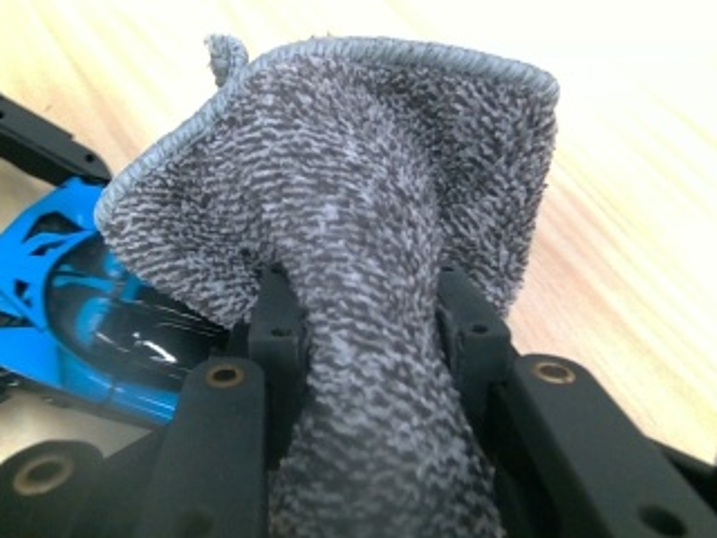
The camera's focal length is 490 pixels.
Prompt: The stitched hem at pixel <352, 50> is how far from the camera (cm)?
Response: I'd estimate 8.7 centimeters.

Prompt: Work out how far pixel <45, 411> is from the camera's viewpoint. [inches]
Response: Looks like 5.4 inches.

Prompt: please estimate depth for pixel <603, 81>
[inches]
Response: Close to 7.9 inches.

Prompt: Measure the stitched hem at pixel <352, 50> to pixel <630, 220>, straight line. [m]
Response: Around 0.130 meters, point to point.

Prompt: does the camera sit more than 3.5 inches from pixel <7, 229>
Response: Yes.

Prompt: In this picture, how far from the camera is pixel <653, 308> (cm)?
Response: I'd estimate 16.1 centimeters.

